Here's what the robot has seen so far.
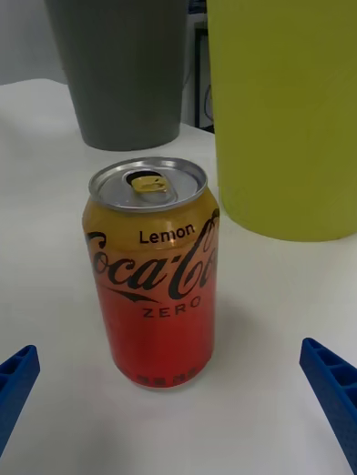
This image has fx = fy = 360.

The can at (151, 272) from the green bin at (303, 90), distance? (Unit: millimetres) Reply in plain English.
approx 184 mm
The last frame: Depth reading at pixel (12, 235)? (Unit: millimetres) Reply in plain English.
I'd estimate 358 mm.
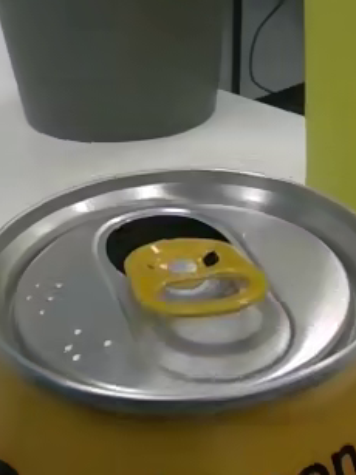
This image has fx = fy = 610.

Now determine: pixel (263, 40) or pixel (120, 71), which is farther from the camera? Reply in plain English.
Farther: pixel (263, 40)
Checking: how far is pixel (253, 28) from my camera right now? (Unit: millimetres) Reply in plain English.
That's 2363 mm.
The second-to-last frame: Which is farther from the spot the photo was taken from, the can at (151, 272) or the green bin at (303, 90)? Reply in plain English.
The green bin is the more distant one.
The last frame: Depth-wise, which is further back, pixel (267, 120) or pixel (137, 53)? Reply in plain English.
Pixel (267, 120) is farther.
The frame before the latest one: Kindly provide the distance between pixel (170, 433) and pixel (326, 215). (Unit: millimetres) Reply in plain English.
Best guess: 224 mm.
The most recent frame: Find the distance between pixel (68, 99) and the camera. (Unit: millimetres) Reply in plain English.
About 458 mm.
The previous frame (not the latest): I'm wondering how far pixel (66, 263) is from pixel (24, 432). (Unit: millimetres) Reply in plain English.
Around 156 mm, point to point.
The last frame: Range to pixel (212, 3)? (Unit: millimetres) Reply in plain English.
It's roughly 449 mm from the lens.
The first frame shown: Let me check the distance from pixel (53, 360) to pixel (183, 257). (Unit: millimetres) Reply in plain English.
About 133 mm apart.
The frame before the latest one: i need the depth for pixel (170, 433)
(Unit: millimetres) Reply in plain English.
192 mm or so.
